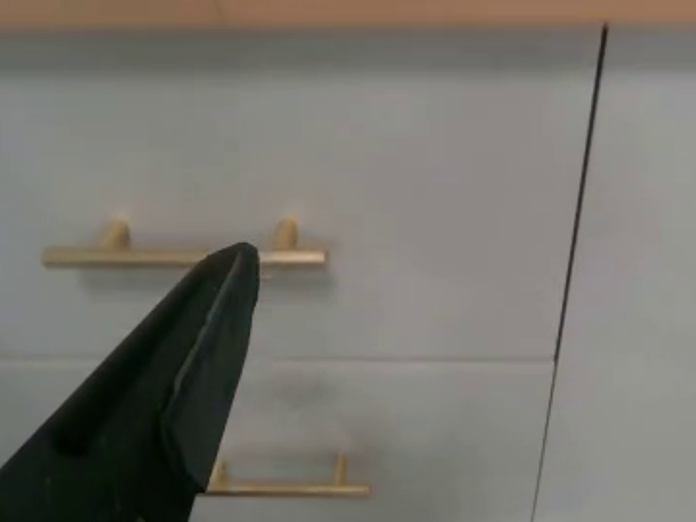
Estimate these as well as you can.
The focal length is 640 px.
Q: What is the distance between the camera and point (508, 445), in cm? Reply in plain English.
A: From the lens, point (508, 445) is about 45.5 cm away.
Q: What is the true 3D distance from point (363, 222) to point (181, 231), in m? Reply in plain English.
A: Going straight from point (363, 222) to point (181, 231) covers 0.098 m.
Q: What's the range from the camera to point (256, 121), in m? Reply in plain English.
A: The estimated depth of point (256, 121) from the camera is 0.300 m.
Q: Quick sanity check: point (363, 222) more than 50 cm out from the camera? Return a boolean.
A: false
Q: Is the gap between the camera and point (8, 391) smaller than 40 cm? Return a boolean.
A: false
